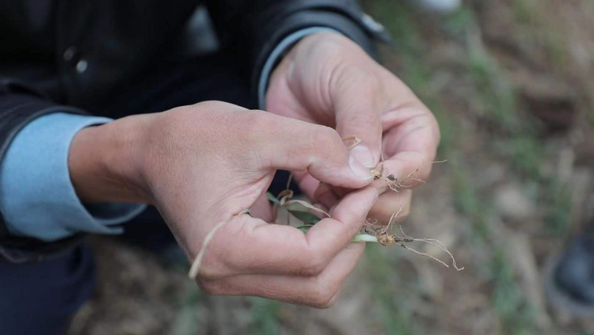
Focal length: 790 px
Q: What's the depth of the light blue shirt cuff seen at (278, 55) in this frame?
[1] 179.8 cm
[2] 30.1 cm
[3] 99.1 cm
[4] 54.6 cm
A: 4
